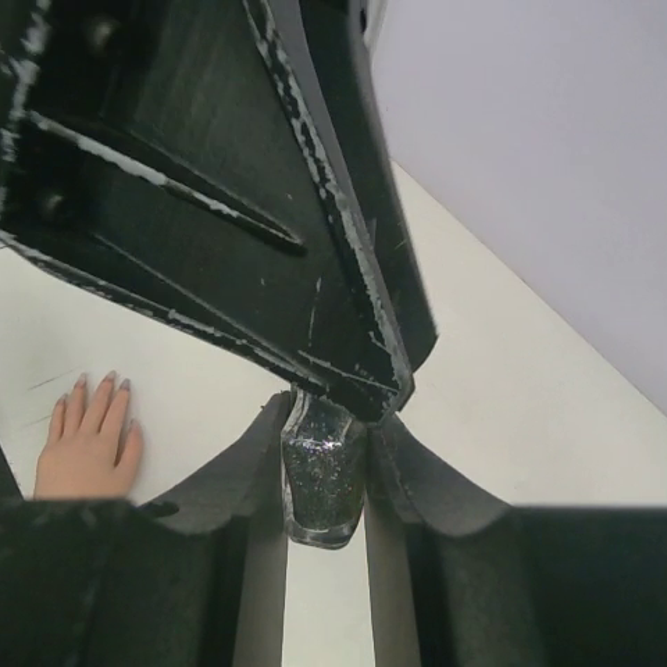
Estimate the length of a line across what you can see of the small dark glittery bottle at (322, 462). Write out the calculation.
Physical span ≈ 3.1 cm
Opposite edges: (320, 546), (325, 399)
Span in the image = √((325 - 320)² + (546 - 399)²) = 147 px
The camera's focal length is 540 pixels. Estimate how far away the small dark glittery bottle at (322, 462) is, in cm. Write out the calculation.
Depth = focal length · physical span / span in the image = 540 · 3.1 / 147 = 11.4 cm
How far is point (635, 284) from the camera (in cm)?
69.0
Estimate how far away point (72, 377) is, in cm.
58.8
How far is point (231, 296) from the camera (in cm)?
10.4
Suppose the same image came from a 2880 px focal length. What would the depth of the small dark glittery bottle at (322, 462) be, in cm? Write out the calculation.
Depth = focal length · physical span / span in the image = 2880 · 3.1 / 147 = 60.7 cm
